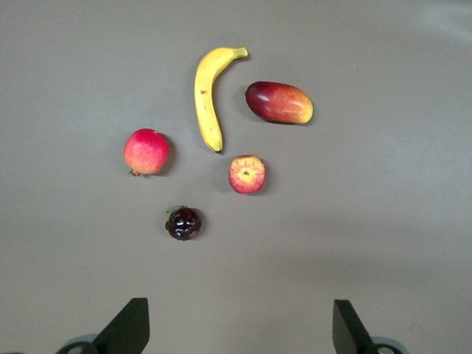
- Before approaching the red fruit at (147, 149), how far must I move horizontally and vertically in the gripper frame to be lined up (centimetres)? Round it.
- Left 18 centimetres, up 11 centimetres
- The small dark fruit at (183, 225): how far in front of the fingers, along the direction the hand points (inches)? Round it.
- 15 inches
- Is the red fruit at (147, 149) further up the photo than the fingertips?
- Yes
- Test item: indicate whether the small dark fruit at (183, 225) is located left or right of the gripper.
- Left
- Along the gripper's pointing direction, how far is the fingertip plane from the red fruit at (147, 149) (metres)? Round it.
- 0.37 metres
